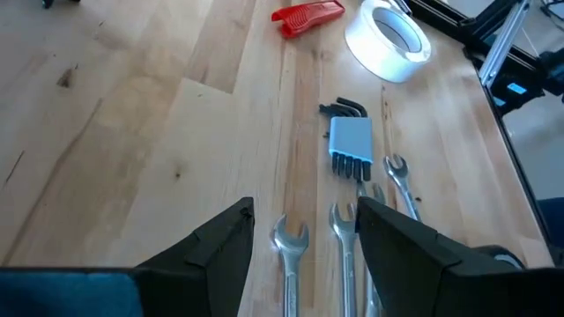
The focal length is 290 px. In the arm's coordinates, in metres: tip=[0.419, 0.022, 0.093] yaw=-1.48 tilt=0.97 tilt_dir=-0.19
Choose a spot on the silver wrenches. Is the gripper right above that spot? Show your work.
Silver wrenches: pixel (291, 256)
Spot straight below the gripper: (242, 266)
Gap right in the image ≈ 0.035 m
Gap up in the image ≈ 0.009 m
Image right, in the arm's axes = (cos(yaw), sin(yaw)) = (cos(-1.48), sin(-1.48)) = (0.091, -0.996)
Image up, in the arm's axes = (-sin(yaw), cos(yaw)) = (0.996, 0.091)
Move = gap right × image right + gap up × image up = 0.035 × (0.091, -0.996) + 0.009 × (0.996, 0.091) = (0.012, -0.034) m
Target = tip + move = (0.419, 0.022) + (0.012, -0.034) = (0.431, -0.012) m
Distance to move = √(0.012² + (-0.034)²) = 0.036 m
Lined up (within 0.02 m)? 0.036 ≥ 0.02, so no
